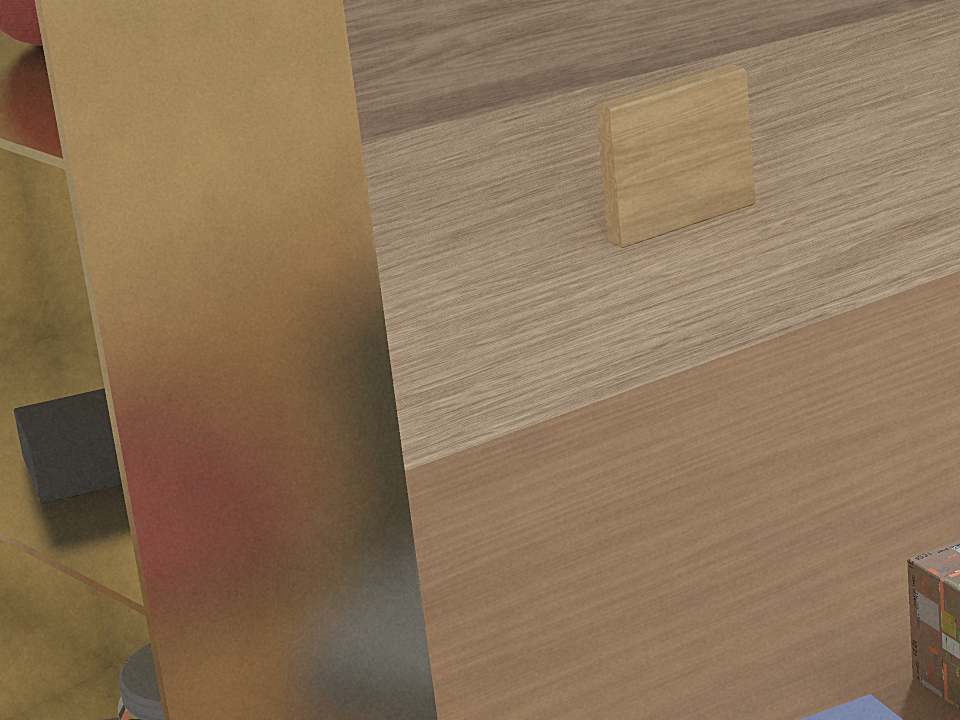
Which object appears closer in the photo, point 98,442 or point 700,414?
point 98,442

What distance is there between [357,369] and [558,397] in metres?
2.484

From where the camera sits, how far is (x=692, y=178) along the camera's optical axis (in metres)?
4.326

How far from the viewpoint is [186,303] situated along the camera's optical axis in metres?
1.250

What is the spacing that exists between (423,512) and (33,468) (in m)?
0.506

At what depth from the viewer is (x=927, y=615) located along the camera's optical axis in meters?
1.557

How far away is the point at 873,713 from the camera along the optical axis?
148.3 cm

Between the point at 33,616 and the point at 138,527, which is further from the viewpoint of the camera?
the point at 33,616

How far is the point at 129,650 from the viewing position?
1672mm

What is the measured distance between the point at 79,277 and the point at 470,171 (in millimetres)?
3173

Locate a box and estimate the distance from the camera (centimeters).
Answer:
(68, 445), 139.1 centimeters

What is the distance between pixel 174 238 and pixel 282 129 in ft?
0.251

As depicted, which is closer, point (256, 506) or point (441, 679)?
point (256, 506)

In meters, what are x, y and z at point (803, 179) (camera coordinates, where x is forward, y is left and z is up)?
(4.495, -0.544, 0.303)

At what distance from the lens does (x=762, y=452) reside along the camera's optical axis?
1.887 metres

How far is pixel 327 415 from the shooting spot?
1326mm

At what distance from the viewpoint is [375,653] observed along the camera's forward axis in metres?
1.389

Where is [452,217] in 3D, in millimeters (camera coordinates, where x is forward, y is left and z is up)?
(4508, 46, 240)
